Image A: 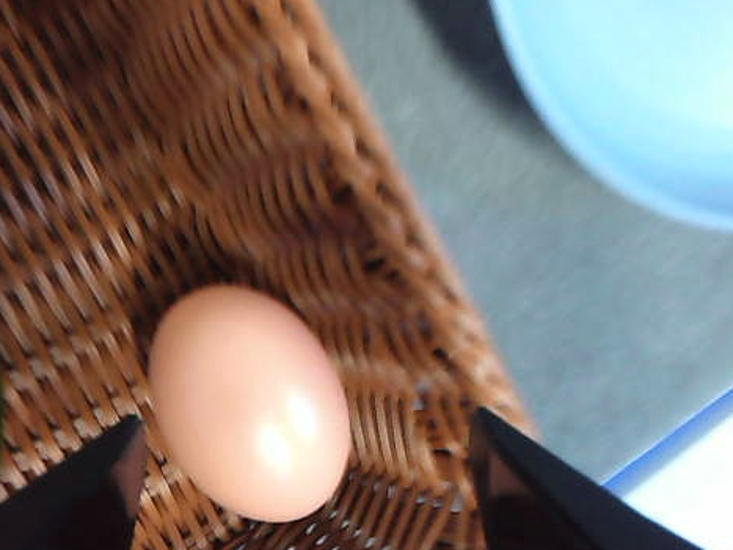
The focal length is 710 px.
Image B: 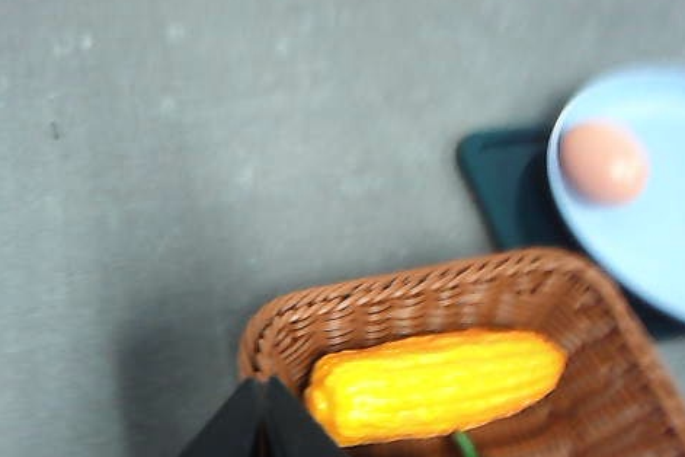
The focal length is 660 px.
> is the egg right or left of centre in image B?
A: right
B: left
A
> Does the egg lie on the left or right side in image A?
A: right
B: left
B
